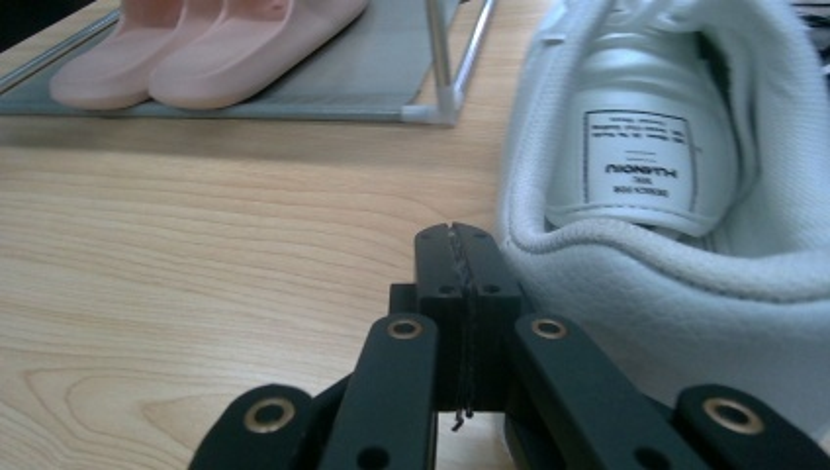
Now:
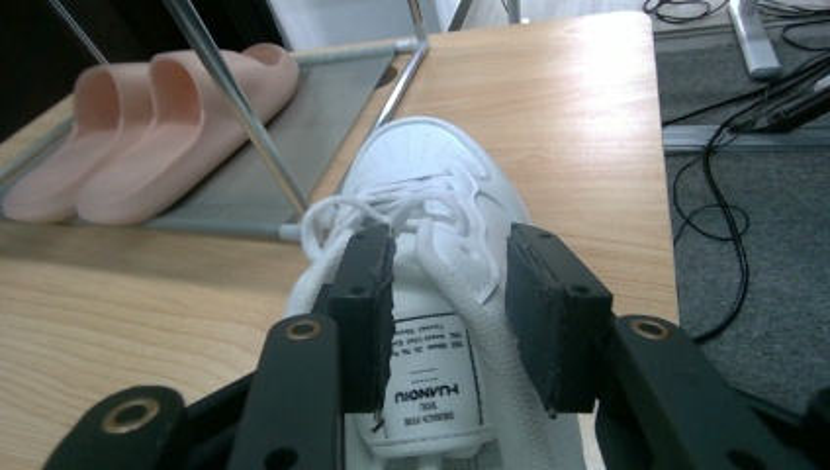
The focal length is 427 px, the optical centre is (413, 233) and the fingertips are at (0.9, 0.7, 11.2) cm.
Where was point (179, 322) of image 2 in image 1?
[297, 195]
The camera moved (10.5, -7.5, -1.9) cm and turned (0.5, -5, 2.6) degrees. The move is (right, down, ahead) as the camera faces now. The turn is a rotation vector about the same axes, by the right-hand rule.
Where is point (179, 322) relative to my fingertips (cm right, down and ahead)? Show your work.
In image 1: (297, 195)
Lens distortion: small
Corrected for the turn = (297, 195) rotated by (-0.5, 5, -2.6) degrees = (335, 204)
Shift in x = 335 − 179 = 156 px
Pixels from centre = 335 − 413 = -78 px
Depth = (focal length × move right − pixels from centre × move ahead) ÷ shift = (427 × 10.5 − (-78) × (-1.9)) ÷ 156 = (4483.5 − 148.2) ÷ 156 = 4335.3 ÷ 156 = 27.8 cm
Right of the camera ≈ -15.4 cm
Down from the camera ≈ 5.8 cm
From the fingertips = (right, down, depth) − fingertips = (-15.4, 5.8, 27.8) − (0.9, 0.7, 11.2) = (-16.3, 5.1, 16.6) cm
Between the fingers? no
